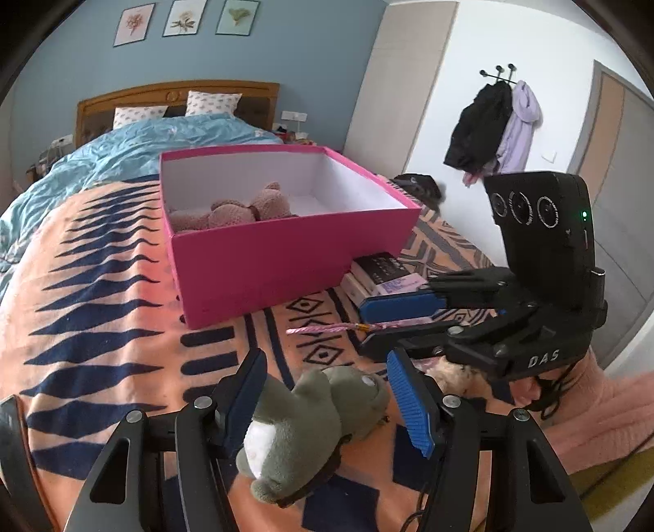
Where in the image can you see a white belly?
(260, 447)

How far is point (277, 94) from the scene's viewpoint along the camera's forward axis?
1.647m

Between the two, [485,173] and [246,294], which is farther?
[485,173]

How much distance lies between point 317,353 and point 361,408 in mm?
90

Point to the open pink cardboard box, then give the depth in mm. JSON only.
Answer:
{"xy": [286, 262], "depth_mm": 229}

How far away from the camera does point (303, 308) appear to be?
0.895ft

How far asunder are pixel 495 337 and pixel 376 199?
0.298 meters

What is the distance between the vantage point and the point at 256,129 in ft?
4.702

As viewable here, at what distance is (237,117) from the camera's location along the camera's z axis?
144.5cm

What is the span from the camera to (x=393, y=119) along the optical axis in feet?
5.783

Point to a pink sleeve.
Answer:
(593,409)

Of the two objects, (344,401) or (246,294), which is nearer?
(344,401)

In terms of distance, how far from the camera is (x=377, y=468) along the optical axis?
0.162 meters

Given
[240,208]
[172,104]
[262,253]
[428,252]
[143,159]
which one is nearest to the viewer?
[262,253]

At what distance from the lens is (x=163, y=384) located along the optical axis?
166 mm

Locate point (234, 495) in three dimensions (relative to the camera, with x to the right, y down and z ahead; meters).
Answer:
(-0.066, 0.145, 0.122)

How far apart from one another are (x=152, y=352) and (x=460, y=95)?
2.052m

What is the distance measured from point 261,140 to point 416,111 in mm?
1230

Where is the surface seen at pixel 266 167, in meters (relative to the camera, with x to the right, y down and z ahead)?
(-0.105, -0.204, 0.383)

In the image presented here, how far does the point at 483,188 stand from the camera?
132.5cm

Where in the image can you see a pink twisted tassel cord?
(327, 328)

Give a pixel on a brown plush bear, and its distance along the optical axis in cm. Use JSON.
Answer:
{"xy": [245, 209], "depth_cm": 29.9}
